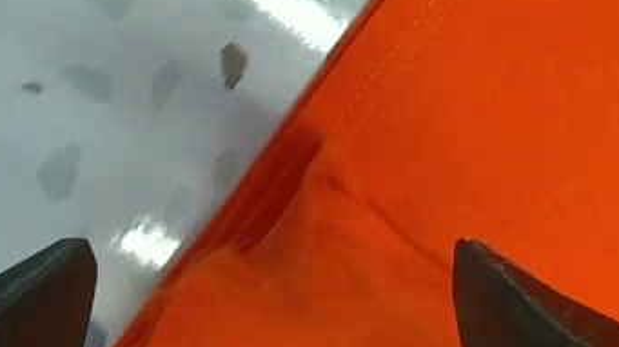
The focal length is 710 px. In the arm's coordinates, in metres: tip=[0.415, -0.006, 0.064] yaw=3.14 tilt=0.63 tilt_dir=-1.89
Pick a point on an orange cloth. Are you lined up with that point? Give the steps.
Orange cloth: at (610, 79)
Where the gripper would land if lowered straight down: (233, 177)
Error right in the picture ~ 0.119 m
Error up in the picture ~ 0.025 m
Picture right, in the arm's axes = (cos(yaw), sin(yaw)) = (cos(3.14), sin(3.14)) = (-1.000, 0.002)
Picture up, in the arm's axes = (-sin(yaw), cos(yaw)) = (-0.002, -1.000)
Move = error right * picture right + error up * picture up = 0.119 * (-1.000, 0.002) + 0.025 * (-0.002, -1.000) = (-0.119, -0.025) m
Goal = tip + move = (0.415, -0.006) + (-0.119, -0.025) = (0.296, -0.031) m
Distance to move = sqrt((-0.119)**2 + (-0.025)**2) = 0.122 m
Lined up (within 0.02 m)? 0.122 >= 0.02, so no
